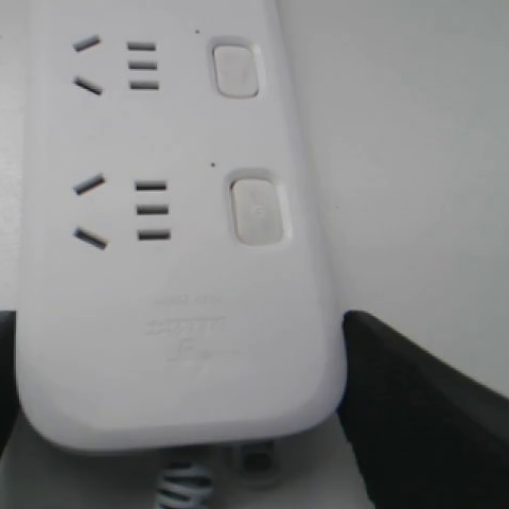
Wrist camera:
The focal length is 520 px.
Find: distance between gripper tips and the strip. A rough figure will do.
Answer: 24 millimetres.
